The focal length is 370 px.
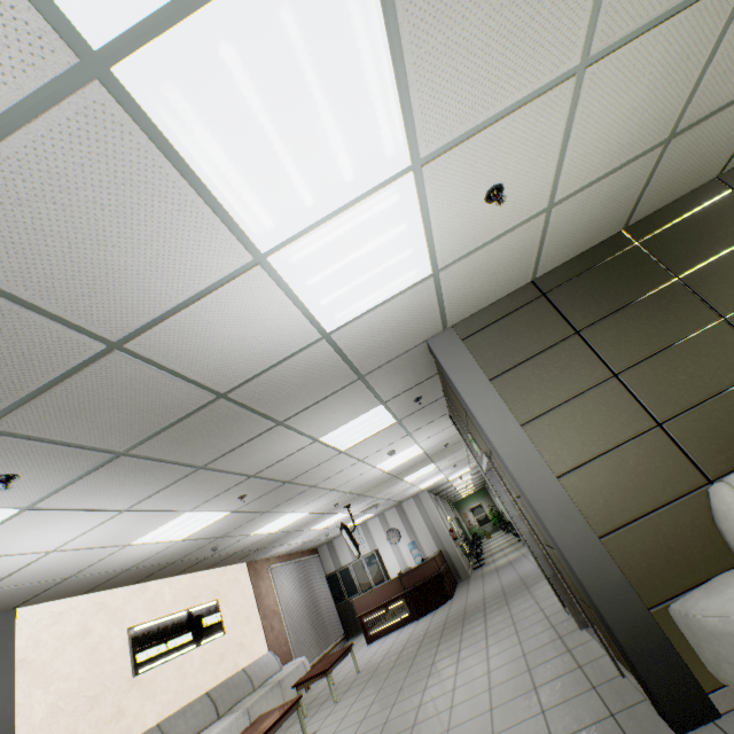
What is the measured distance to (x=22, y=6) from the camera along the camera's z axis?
1.03m

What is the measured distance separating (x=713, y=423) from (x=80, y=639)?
340 inches

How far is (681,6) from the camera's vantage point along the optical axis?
75.5 inches

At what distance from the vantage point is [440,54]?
1.60m

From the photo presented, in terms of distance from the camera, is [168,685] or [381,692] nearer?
[381,692]

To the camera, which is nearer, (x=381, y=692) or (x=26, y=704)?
(x=26, y=704)

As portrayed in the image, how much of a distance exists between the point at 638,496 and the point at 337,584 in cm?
1343

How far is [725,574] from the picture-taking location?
8.10 ft

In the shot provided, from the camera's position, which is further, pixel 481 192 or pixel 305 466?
pixel 305 466

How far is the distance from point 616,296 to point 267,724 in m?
6.98

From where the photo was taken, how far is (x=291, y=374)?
3.22 metres

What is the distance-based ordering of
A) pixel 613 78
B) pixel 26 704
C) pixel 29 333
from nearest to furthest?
pixel 29 333 → pixel 613 78 → pixel 26 704

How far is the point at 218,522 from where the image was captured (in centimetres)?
598

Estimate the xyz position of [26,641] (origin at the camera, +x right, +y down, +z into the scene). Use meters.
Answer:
(-4.77, 3.85, 5.14)

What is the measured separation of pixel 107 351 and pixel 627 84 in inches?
136

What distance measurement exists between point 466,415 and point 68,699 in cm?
690

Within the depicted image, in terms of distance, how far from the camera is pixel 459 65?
65.7 inches

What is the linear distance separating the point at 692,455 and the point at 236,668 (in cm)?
973

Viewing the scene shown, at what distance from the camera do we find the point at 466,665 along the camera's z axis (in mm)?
5230

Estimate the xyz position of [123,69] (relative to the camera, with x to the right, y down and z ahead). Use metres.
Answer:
(-0.81, -0.99, 1.21)

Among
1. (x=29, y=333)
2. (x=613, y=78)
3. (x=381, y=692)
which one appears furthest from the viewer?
(x=381, y=692)

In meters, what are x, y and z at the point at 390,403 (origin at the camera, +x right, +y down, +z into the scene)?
(0.31, 0.48, 4.86)

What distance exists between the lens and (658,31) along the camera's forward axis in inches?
77.4
